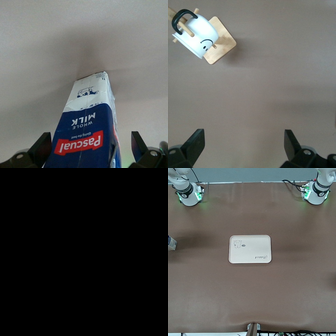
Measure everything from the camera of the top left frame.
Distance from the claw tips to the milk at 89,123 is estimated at 1.9 centimeters.
